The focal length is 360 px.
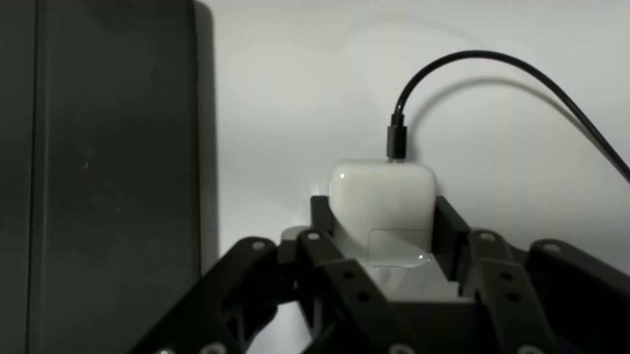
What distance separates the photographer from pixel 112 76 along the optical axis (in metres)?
0.165

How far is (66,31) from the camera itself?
161 millimetres

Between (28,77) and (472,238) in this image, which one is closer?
(472,238)

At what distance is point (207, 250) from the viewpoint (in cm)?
17.0

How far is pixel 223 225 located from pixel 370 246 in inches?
2.81

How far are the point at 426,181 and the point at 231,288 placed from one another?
91mm

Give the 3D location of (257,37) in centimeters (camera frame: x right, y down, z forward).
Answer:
(-3.0, -7.3, 18.7)

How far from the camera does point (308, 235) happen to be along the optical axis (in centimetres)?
12.5

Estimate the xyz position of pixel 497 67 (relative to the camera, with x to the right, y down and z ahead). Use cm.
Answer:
(10.2, -6.3, 20.4)

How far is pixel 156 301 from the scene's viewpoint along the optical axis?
0.154 metres

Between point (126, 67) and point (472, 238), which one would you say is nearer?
point (472, 238)

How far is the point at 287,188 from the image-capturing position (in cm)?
17.9

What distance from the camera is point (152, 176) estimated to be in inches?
6.30

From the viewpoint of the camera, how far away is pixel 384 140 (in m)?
0.189

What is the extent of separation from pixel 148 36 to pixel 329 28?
0.090m

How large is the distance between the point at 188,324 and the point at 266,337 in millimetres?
94

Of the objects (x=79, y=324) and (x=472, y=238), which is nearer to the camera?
(x=472, y=238)

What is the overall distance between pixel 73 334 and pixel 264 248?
0.098 m

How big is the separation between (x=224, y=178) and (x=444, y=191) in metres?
0.113

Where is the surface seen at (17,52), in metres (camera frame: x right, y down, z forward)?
(-0.132, -0.056, 0.159)

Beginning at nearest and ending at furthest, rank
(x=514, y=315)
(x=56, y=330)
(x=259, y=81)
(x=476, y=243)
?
1. (x=514, y=315)
2. (x=476, y=243)
3. (x=56, y=330)
4. (x=259, y=81)

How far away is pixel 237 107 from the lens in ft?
0.592

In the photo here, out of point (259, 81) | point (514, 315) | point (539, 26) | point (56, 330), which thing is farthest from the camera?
point (539, 26)
